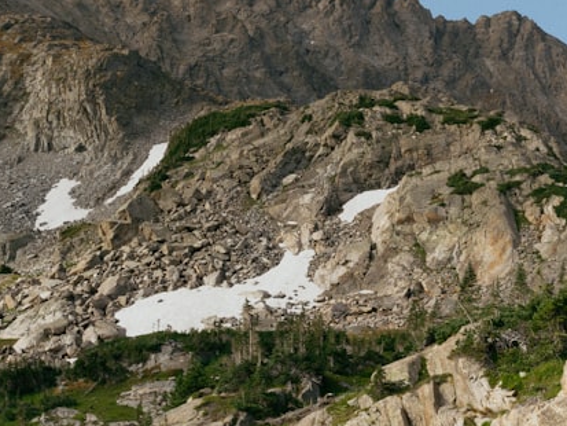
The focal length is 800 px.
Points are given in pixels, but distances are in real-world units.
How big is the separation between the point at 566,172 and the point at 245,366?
100 feet

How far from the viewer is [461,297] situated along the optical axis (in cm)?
4966

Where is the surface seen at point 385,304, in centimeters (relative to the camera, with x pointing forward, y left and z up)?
(5156, -661, -592)

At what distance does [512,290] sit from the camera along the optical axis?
48.3 metres

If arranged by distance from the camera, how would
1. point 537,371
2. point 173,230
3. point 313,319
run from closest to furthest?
point 537,371, point 313,319, point 173,230

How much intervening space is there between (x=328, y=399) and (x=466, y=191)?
24.9m

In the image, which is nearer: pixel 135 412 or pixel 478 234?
pixel 135 412

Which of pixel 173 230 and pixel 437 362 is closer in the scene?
pixel 437 362

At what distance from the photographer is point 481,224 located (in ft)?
177

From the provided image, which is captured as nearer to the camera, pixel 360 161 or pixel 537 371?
pixel 537 371

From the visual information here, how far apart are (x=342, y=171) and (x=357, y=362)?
26.7m

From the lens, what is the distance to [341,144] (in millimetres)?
70871

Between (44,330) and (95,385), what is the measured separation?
8.59m

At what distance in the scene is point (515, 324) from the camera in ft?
99.0

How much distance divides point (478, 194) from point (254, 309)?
17.8 metres

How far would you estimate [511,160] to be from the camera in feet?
202

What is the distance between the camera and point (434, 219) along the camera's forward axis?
56.5m

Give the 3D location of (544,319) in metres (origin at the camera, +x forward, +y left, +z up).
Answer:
(28.54, -9.45, -3.85)

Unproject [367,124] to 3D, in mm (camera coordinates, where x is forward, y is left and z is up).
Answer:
(72540, -7604, 7923)

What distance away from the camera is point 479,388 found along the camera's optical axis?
27.4 metres

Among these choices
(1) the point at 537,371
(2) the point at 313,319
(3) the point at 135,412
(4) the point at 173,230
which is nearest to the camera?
(1) the point at 537,371

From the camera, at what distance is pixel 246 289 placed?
56.8 m

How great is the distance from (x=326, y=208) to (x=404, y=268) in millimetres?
11691
